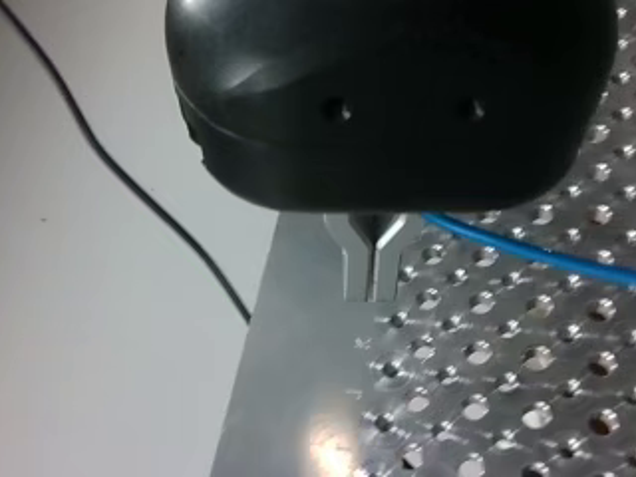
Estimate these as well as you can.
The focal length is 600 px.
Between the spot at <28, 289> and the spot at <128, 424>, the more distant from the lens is the spot at <28, 289>.
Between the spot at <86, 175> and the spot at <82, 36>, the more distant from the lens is the spot at <82, 36>.
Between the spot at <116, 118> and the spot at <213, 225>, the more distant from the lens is the spot at <116, 118>.
